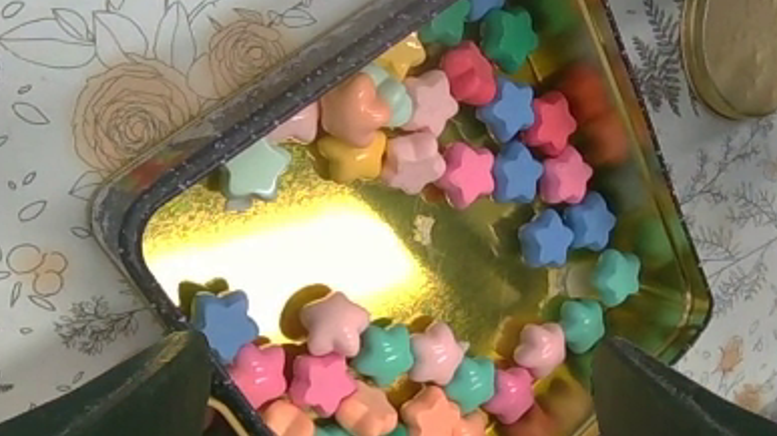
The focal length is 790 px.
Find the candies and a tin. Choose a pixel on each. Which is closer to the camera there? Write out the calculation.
Candies: at (450, 161), depth: about 28.1 cm
Tin: at (681, 274), depth: about 31.7 cm
Compare the depths: 28.1 < 31.7
Closer to the camera: candies
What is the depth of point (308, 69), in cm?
22.5
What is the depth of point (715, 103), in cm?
36.6
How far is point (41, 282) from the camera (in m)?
0.233
